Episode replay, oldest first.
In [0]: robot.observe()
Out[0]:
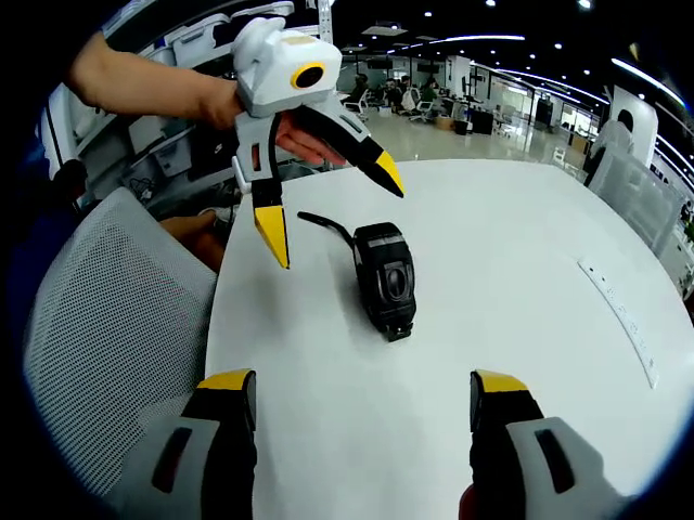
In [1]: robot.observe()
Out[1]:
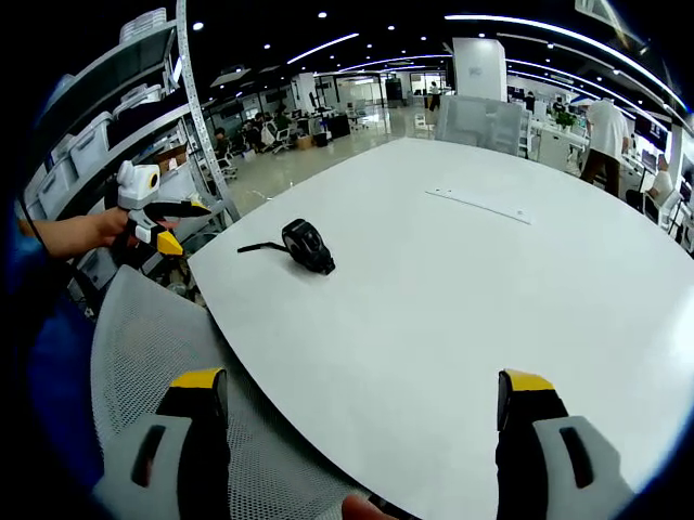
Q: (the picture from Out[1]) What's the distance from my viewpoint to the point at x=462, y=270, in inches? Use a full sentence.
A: In camera coordinates, the point at x=462, y=270 has a depth of 14.3 in.
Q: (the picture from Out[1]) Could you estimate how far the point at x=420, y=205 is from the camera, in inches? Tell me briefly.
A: The point at x=420, y=205 sits 21.1 in from the camera.
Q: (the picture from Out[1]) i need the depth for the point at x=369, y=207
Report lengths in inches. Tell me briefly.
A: The point at x=369, y=207 sits 22.1 in from the camera.
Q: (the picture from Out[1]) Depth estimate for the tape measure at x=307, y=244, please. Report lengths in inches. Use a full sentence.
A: Relative to the camera, the tape measure at x=307, y=244 sits at a depth of 15.0 in.
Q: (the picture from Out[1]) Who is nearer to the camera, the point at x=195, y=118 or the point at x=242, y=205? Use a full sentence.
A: Of the point at x=195, y=118 and the point at x=242, y=205, the shallower in depth is the point at x=195, y=118.
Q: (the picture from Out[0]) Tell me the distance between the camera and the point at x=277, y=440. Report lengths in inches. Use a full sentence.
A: Along the camera's viewing axis, the point at x=277, y=440 is 5.9 in out.
